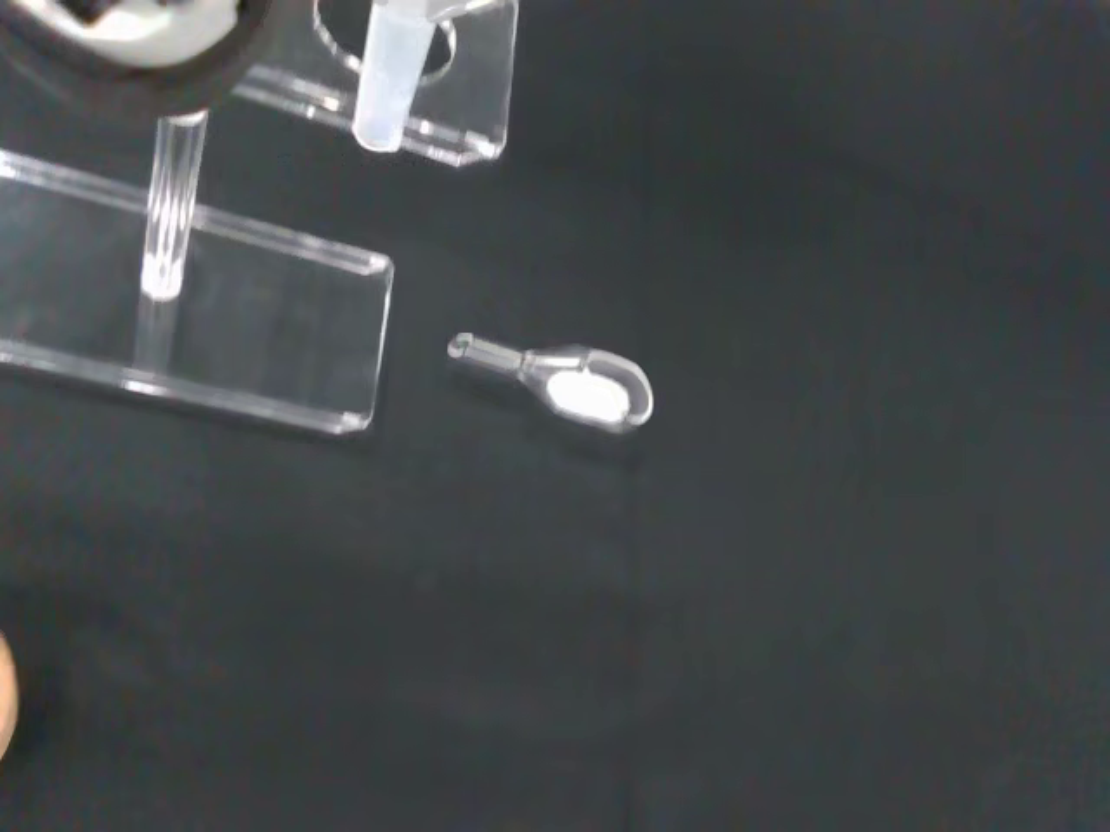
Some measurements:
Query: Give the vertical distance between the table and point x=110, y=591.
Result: Approximately 0 millimeters
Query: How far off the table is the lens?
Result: Approximately 428 millimeters
